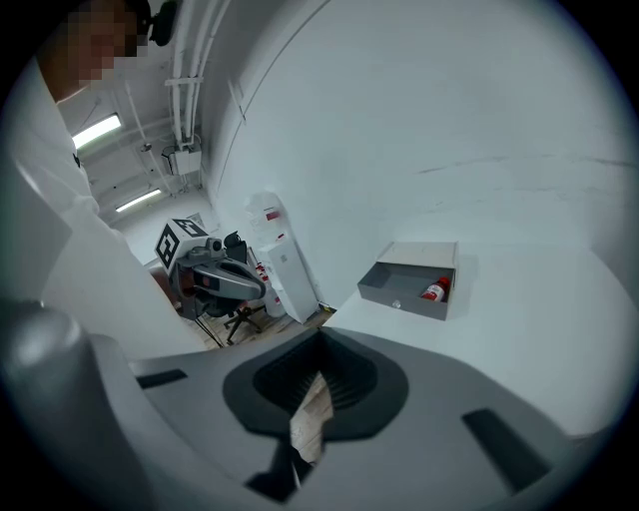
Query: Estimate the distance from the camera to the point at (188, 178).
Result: 9.4 feet.
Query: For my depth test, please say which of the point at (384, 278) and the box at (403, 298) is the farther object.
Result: The point at (384, 278).
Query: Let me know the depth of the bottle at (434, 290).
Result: 0.9 feet.
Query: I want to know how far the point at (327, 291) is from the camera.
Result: 4.2 feet.
